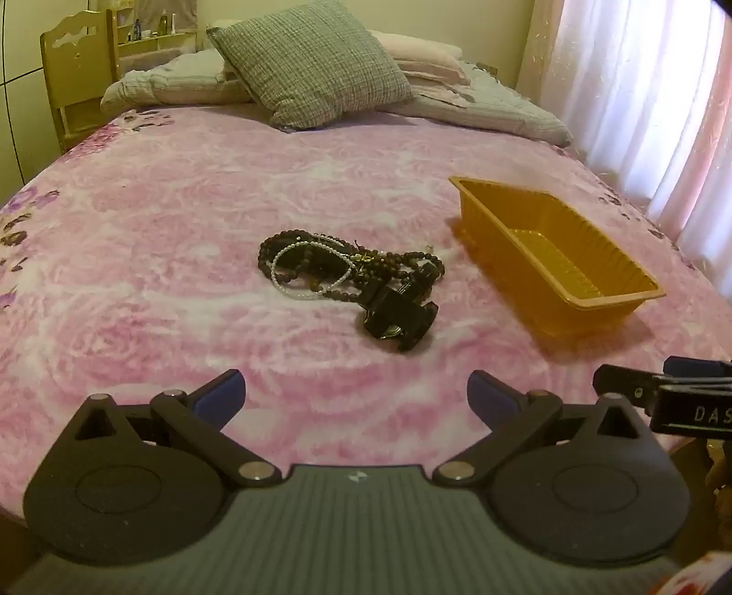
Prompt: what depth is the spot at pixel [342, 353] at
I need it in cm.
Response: Approximately 25.3 cm

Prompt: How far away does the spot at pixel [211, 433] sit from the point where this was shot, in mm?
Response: Approximately 72 mm

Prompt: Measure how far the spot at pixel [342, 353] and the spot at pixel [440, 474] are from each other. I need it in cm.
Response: Approximately 19.5 cm

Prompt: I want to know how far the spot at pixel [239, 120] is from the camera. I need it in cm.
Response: Approximately 71.8 cm

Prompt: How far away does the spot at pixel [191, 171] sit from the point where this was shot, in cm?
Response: Approximately 47.7 cm

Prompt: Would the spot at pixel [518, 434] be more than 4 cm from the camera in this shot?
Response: Yes

